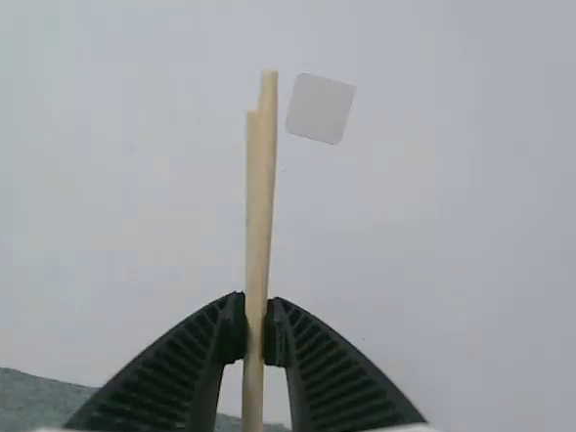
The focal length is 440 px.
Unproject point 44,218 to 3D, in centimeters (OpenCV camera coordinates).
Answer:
(-27.3, 0.3, 49.7)

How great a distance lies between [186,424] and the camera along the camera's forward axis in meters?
0.079

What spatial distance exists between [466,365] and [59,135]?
1.714ft

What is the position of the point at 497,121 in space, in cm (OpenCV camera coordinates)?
(20.8, -9.4, 44.0)

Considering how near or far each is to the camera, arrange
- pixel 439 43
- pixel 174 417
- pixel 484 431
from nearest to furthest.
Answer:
pixel 174 417 < pixel 439 43 < pixel 484 431

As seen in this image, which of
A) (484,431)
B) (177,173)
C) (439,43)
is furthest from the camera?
(484,431)

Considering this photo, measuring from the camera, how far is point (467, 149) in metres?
0.451

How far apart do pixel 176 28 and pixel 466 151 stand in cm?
31.4

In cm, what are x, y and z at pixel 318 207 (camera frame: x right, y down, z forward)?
(3.3, -0.9, 47.6)

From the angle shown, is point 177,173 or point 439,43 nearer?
point 439,43

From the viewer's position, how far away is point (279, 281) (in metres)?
0.502

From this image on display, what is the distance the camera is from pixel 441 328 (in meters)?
0.506

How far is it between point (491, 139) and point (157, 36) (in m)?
0.346

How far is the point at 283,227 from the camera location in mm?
485

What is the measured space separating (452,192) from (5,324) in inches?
21.22

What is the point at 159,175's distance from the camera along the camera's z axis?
1.560ft

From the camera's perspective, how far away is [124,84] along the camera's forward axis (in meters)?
0.450

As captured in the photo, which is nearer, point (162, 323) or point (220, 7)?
point (220, 7)

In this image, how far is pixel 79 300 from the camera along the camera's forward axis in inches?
20.47

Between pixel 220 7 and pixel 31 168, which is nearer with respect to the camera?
pixel 220 7

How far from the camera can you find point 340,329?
1.678ft

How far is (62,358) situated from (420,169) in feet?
1.553

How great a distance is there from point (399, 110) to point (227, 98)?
0.568ft
